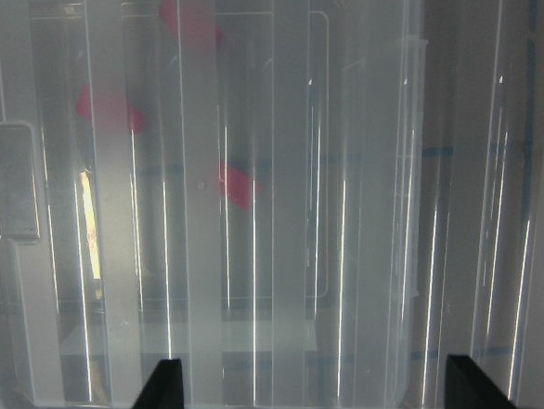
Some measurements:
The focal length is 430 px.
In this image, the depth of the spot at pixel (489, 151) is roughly 47 centimetres.
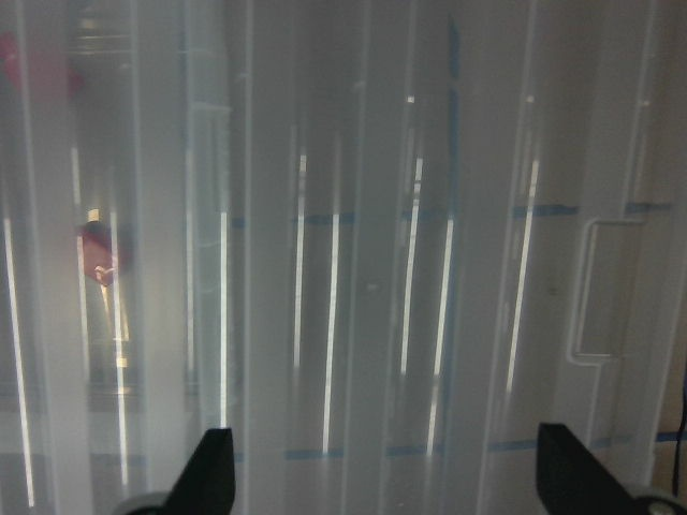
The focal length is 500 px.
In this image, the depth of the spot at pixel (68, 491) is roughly 50 centimetres.
